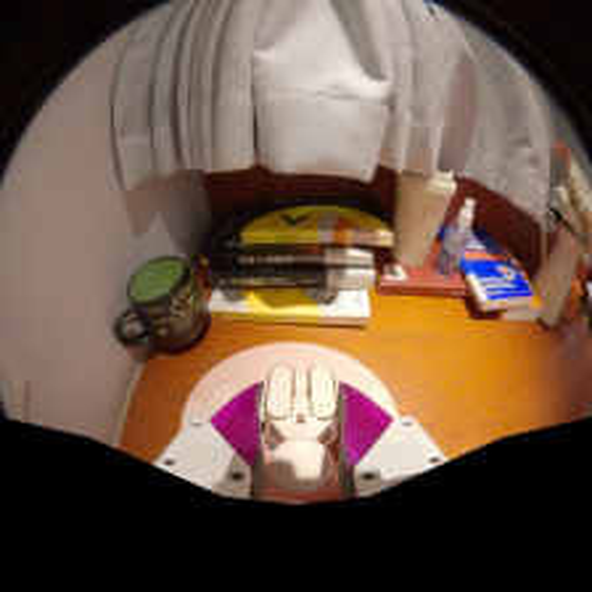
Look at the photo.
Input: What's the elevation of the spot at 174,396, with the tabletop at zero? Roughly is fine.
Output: 0mm
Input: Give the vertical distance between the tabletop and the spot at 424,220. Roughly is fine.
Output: 110mm
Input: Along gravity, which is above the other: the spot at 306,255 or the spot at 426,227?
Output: the spot at 426,227
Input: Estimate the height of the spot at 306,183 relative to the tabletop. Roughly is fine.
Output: 111mm
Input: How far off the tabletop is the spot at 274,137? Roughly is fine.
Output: 222mm
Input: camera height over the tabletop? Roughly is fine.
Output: 240mm
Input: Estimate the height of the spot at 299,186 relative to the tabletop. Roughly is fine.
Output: 106mm
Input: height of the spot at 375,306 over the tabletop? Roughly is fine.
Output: 0mm
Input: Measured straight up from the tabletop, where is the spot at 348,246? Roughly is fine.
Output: 76mm
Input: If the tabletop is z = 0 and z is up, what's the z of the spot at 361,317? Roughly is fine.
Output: 21mm
